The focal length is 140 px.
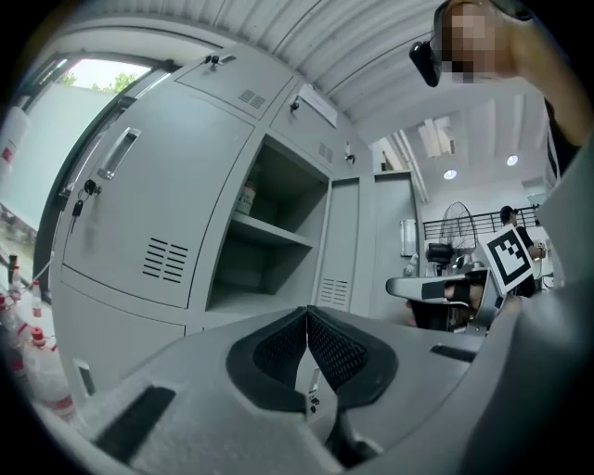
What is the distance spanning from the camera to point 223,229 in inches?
9.21

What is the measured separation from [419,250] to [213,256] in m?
0.412

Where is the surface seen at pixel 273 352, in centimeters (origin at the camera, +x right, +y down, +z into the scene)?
(-1.6, 6.6, 6.7)

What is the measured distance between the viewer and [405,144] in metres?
3.071

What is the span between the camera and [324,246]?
0.385 metres

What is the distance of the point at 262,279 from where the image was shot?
2.150ft

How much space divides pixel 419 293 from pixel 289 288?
1.355ft

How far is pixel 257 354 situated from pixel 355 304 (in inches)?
11.61

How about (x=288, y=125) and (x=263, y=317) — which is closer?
(x=263, y=317)

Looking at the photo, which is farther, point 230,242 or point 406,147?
point 406,147

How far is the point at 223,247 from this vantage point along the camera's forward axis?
0.569m

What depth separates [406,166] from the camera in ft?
12.379

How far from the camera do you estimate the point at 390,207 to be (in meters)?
0.325

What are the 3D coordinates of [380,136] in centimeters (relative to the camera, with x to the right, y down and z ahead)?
(93.3, -116.9, 128.3)

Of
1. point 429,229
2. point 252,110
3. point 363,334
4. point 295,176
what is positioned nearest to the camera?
point 363,334

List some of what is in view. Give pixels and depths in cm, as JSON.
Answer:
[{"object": "bottle", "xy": [246, 198], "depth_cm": 36.3}]

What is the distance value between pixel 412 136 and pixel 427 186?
244.1 cm

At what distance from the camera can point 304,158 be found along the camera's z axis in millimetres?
374
